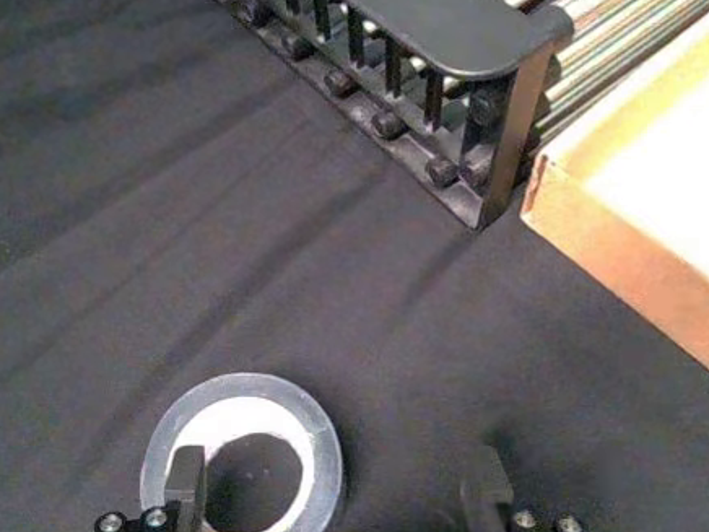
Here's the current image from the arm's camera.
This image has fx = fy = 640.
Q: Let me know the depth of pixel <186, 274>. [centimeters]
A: About 24.2 cm
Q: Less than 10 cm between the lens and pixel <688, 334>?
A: No
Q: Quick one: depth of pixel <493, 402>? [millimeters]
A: About 209 mm
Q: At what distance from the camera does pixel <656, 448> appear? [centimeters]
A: About 19.9 cm
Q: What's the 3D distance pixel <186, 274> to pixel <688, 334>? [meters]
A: About 0.175 m
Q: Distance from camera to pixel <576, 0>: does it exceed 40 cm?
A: No
